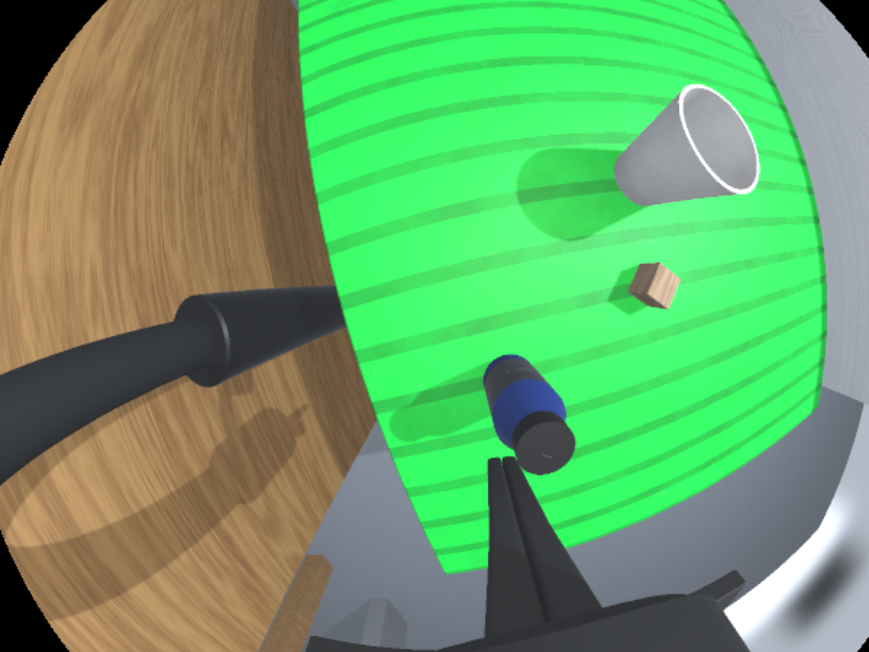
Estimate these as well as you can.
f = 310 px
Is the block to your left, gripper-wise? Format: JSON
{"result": false}
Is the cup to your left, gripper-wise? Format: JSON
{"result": false}
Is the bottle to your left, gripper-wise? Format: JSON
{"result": false}
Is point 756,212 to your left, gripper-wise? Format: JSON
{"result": false}
